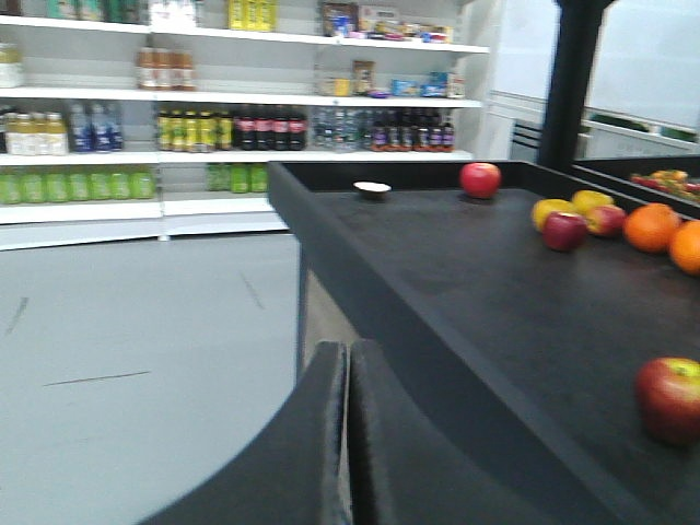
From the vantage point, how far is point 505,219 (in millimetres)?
1210

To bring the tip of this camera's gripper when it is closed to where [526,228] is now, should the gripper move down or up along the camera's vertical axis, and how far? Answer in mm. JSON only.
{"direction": "up", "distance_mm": 71}

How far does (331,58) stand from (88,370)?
2.237 meters

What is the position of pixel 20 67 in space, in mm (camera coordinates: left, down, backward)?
(1520, -842, -2547)

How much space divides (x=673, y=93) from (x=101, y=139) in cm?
247.3

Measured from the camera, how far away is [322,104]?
2972 mm

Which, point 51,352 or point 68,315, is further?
point 68,315

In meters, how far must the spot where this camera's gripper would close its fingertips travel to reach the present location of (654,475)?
0.495

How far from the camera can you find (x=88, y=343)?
188.9 centimetres

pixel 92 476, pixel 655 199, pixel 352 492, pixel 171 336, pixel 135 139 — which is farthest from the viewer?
pixel 135 139

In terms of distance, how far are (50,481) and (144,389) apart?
387 mm

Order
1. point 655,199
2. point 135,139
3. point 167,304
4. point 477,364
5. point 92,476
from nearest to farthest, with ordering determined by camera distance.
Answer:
point 477,364 → point 655,199 → point 92,476 → point 167,304 → point 135,139

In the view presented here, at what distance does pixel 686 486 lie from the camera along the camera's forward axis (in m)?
0.479

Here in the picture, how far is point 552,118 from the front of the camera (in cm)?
142.8

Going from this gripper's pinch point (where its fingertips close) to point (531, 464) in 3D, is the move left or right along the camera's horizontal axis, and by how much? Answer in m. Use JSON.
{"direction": "right", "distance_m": 0.145}

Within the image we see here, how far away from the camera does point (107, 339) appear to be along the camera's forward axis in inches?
75.86

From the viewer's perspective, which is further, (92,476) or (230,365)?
(230,365)

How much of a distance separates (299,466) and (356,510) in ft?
0.120

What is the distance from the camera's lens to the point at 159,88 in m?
2.773

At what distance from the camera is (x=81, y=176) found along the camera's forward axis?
2.783 metres

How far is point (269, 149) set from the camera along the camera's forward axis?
3.053 meters

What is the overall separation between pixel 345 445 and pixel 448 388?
0.451 m

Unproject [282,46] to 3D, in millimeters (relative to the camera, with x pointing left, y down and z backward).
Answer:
(363, -1146, -3095)

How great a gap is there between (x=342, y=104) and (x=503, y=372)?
8.414 feet

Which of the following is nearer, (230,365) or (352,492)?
(352,492)

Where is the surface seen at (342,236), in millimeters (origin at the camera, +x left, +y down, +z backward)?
(6, -16, -819)

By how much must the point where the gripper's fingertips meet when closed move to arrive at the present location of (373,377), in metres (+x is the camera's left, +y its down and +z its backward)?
(-0.005, -0.006, 0.022)
